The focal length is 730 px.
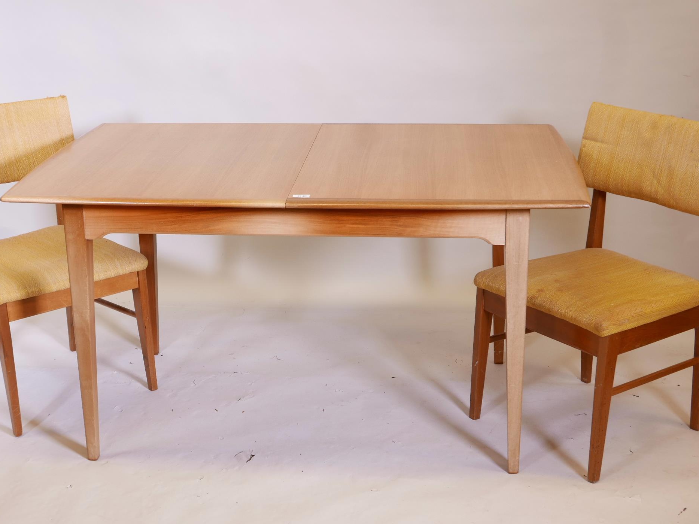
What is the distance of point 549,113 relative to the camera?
313 centimetres

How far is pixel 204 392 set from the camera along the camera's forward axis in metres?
2.56

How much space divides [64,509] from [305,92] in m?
1.94

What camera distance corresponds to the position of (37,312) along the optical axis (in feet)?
7.33

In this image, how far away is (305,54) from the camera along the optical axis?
10.3 feet

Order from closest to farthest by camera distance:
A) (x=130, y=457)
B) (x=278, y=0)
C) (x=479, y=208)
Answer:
(x=479, y=208) → (x=130, y=457) → (x=278, y=0)

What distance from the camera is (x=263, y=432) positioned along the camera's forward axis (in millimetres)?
2316

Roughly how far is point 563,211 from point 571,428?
1.21m

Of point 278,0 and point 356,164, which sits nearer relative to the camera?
point 356,164

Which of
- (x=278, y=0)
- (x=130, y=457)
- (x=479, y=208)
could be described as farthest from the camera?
(x=278, y=0)

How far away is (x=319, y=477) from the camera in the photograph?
2.10 meters

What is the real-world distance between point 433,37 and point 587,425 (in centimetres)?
168

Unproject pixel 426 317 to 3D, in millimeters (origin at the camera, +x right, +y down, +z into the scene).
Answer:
(332, 239, 3181)

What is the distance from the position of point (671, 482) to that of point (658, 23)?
1.86 metres

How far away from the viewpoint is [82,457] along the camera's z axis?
219 cm

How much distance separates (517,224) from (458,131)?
683 millimetres

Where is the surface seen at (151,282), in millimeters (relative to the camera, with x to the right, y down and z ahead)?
(-744, 75, 2737)

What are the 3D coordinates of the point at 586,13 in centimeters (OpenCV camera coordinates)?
(96, -101, 299)

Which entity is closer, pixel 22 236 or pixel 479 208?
pixel 479 208

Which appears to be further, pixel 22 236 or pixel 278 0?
pixel 278 0

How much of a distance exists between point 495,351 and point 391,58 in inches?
51.3

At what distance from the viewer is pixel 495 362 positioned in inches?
110

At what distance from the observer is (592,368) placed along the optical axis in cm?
265
